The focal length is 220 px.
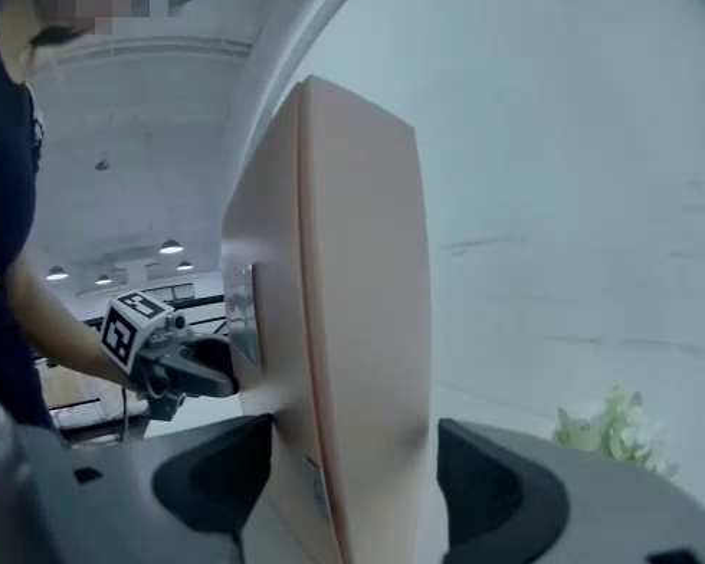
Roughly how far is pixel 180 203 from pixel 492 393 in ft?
20.867

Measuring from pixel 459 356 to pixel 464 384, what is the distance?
6.0 cm

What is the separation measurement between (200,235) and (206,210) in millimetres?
1130

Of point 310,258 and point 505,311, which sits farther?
point 505,311

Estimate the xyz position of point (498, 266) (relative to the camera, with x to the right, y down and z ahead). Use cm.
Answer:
(24.1, -3.0, 32.3)

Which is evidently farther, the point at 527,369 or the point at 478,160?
the point at 478,160

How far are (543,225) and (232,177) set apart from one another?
295.6cm

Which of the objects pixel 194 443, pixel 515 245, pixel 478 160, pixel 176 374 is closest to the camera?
pixel 194 443

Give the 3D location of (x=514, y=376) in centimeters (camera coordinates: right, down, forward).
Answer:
(27.6, 15.2, 29.5)

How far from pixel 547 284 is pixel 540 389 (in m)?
0.168

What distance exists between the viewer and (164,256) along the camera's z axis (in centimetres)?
500.1

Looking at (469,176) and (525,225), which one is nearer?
(525,225)

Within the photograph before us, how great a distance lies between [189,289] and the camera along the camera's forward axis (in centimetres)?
507.6

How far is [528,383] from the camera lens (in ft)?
0.898

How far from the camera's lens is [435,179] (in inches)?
16.03

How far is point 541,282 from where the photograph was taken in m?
0.267

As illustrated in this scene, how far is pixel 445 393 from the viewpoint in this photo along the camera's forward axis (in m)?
0.401

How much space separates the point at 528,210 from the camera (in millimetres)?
276

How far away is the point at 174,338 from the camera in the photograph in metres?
0.219

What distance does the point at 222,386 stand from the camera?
182 mm

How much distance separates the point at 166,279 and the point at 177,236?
4.218 feet

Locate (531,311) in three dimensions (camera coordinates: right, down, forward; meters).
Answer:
(0.278, 0.038, 0.279)

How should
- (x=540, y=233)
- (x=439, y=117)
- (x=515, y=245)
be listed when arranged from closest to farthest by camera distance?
(x=540, y=233) → (x=515, y=245) → (x=439, y=117)
